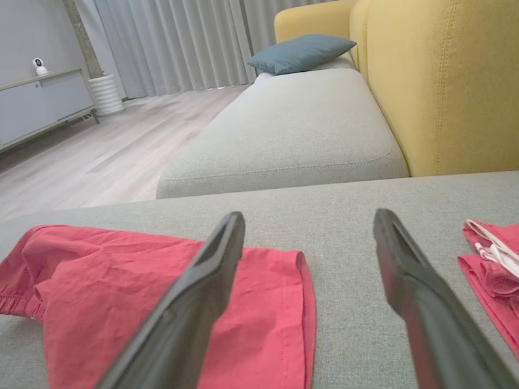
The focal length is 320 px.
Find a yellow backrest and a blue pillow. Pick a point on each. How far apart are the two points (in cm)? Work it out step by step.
Yellow backrest: at (500, 29), depth ≈ 46.4 cm
Blue pillow: at (296, 55), depth ≈ 166.1 cm
Gap across the image ≈ 58.1 cm
Depth gap = 166.1 − 46.4 = 119.7 cm
Distance = √(gap across the image² + depth gap²) = √(58.1² + 119.7²) = 133.1 cm
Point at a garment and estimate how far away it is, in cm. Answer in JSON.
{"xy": [82, 279], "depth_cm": 22.3}
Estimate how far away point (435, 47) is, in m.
0.516
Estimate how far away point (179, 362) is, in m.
0.063
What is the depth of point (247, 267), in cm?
29.8
